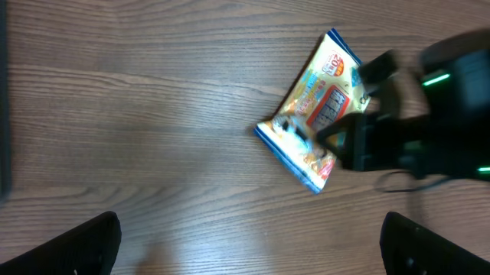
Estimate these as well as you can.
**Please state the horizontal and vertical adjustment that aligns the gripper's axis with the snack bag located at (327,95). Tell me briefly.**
It's 13.7 cm right and 4.8 cm down.

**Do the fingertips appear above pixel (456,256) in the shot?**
Yes.

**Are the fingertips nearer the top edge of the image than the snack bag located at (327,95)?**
No.

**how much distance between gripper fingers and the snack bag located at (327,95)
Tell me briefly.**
About 36.7 cm straight-line.

